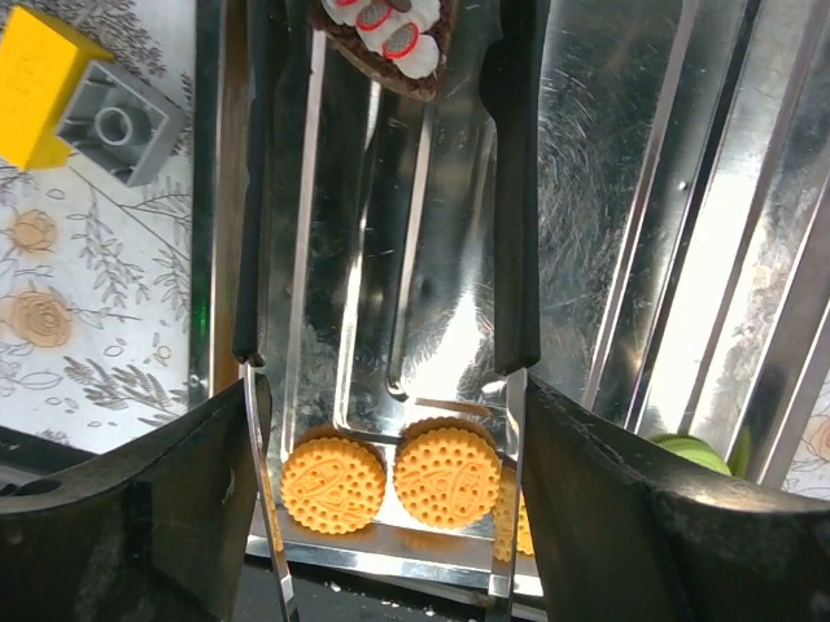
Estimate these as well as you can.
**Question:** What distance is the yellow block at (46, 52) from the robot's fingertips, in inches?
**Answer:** 6.5in

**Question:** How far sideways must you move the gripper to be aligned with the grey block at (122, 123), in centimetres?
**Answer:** left 10.0cm

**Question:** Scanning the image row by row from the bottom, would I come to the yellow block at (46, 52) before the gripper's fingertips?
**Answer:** no

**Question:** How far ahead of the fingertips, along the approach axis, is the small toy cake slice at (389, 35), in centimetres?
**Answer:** 9.3cm

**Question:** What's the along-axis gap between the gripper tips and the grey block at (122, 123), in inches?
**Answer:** 4.2in

